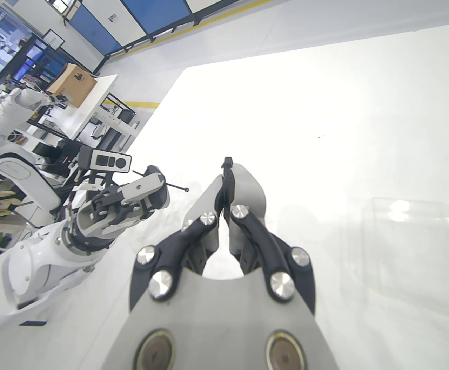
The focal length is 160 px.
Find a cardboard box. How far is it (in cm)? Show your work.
Pixel: (71, 84)
Edge pixels: (64, 95), (83, 70)
Apparent size = sqrt((83 - 64)^2 + (95 - 70)^2) = 31 px
Real size ≈ 27.0 cm
Depth = focal length * real size / apparent size = 160 * 27.0 / 31 = 139.4 cm
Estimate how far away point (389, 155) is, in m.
0.216
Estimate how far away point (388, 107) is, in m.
0.239
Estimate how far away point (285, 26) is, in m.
1.503
